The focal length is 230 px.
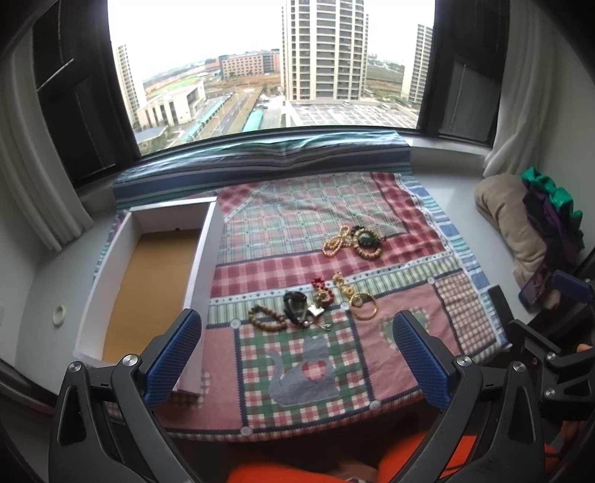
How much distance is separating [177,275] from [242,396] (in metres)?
0.345

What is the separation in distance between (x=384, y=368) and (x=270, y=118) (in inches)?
35.19

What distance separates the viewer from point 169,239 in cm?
62.2

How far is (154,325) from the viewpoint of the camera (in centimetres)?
44.8

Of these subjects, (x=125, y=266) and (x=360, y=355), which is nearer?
(x=360, y=355)

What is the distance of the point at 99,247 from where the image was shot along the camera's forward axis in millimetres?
619

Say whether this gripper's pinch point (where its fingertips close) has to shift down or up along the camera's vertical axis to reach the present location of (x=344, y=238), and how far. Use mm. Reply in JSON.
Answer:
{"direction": "up", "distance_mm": 55}

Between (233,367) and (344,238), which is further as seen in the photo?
(344,238)

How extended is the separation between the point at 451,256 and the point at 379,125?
649mm

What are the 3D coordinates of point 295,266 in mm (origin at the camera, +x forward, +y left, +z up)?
(562, 1, -49)

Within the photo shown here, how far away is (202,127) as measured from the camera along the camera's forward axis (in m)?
0.765

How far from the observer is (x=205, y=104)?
701mm

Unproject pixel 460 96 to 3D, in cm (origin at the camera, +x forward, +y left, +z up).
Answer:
(72.6, -81.0, 73.9)

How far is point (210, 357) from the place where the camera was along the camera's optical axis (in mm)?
413

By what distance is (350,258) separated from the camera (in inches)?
22.54

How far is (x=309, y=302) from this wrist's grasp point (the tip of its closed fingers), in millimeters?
381

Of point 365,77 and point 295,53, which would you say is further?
point 365,77

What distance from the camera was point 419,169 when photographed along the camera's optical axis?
0.858 meters

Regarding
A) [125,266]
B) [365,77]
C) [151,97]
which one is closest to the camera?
[125,266]

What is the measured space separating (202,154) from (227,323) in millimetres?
582

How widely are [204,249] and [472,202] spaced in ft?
3.281

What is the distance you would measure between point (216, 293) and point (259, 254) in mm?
149

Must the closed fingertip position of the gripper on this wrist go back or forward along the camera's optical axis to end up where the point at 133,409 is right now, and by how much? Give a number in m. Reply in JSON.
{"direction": "back", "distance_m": 0.086}

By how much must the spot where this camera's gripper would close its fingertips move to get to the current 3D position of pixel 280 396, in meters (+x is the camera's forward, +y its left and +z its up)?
(0.232, 0.028, -0.247)

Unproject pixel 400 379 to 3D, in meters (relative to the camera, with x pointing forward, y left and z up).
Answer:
(0.371, -0.212, -0.269)

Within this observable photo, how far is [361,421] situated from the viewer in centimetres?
33.9

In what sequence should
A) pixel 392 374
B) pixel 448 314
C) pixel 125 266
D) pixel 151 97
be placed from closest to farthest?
pixel 392 374 < pixel 448 314 < pixel 125 266 < pixel 151 97
